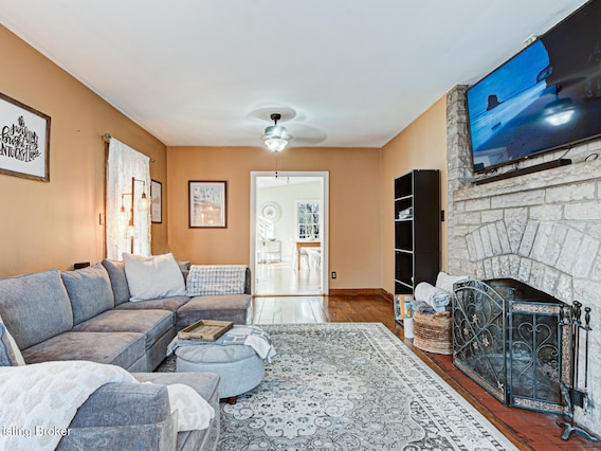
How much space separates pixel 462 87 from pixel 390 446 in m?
3.28

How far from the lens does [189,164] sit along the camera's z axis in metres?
5.81

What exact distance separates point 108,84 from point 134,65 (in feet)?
1.98

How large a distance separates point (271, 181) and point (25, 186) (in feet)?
27.0

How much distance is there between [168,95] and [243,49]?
135 centimetres

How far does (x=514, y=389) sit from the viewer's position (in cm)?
228

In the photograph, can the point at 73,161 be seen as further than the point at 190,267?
No

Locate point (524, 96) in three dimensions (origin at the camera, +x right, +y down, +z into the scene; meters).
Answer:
(1.65, -0.95, 2.51)

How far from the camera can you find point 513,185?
2577mm

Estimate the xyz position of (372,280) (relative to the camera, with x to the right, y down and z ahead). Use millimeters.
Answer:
(1289, 973, 5989)

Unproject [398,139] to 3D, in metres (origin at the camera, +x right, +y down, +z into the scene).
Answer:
(1.52, -1.34, 5.23)

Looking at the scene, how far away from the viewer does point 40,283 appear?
87.2 inches

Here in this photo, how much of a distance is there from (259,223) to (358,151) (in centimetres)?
609

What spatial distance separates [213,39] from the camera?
2.53 metres

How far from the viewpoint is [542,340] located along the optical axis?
7.45 feet

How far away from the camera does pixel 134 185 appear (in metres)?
4.31

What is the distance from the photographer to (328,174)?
596 cm

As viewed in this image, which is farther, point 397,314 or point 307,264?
point 307,264

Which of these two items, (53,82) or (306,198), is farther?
(306,198)

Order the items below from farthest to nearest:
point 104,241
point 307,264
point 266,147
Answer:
point 307,264 → point 266,147 → point 104,241

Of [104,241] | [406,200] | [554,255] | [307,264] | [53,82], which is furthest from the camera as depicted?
[307,264]

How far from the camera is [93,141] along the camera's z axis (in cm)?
348

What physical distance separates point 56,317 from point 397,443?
7.60ft
